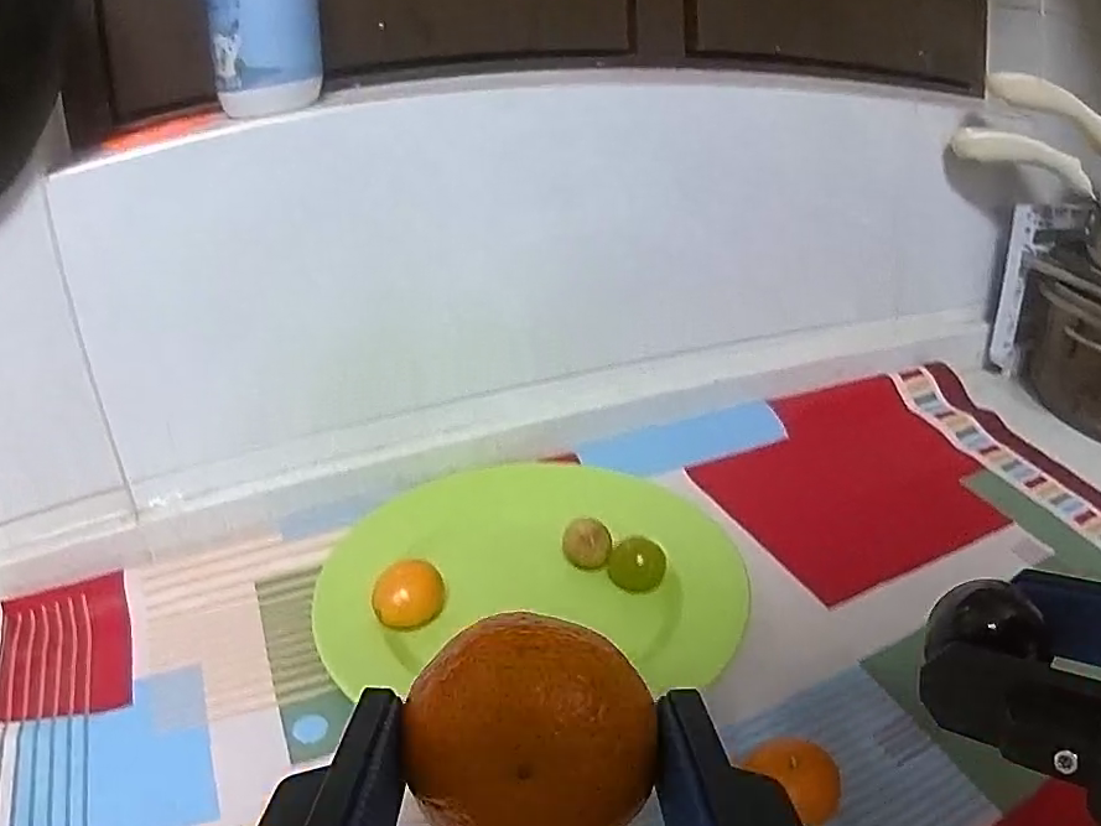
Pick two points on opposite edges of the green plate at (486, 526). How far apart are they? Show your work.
True size ≈ 22.2 cm
Edge pixels: (317, 582), (746, 577)
Size in the image = √((746 - 317)² + (582 - 577)²) = 429 px
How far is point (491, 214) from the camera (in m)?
0.406
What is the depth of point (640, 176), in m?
0.427
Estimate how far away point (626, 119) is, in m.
0.402
